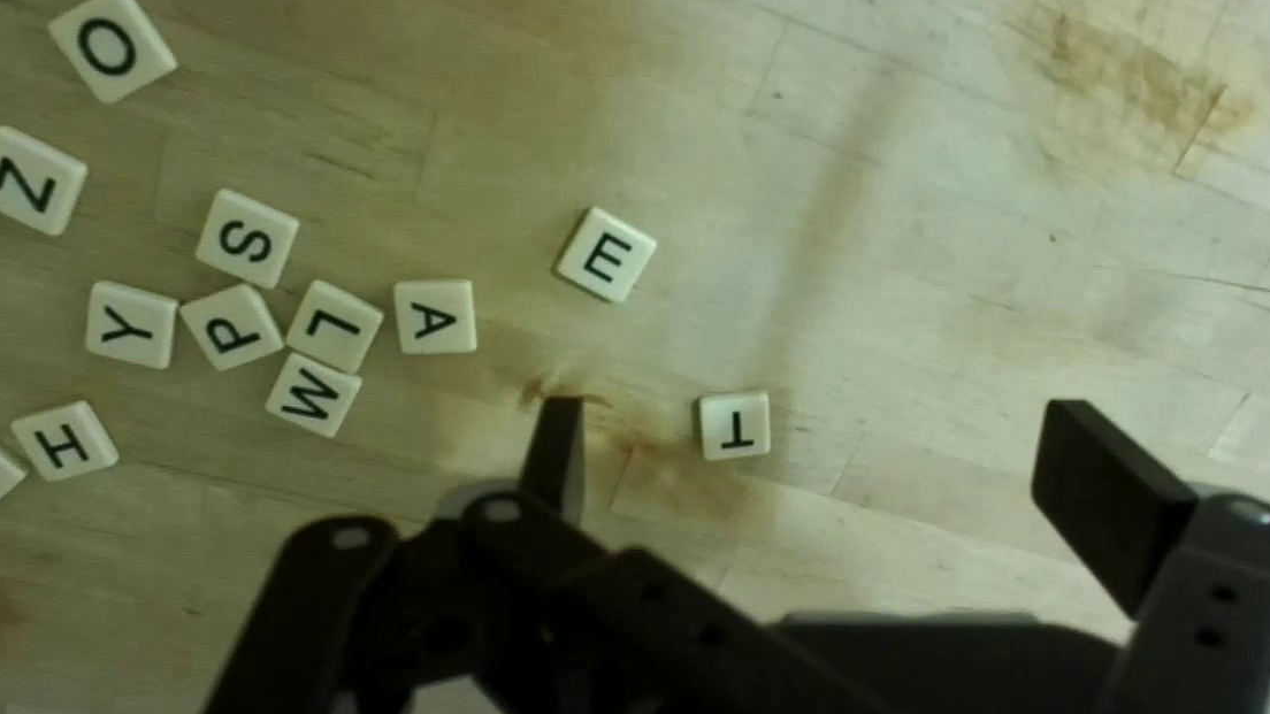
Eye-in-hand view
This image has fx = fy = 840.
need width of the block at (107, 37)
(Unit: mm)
19 millimetres
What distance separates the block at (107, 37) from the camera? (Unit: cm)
17.9 centimetres
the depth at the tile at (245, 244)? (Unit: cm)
19.9 centimetres
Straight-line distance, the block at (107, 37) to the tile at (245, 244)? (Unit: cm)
5.0 centimetres
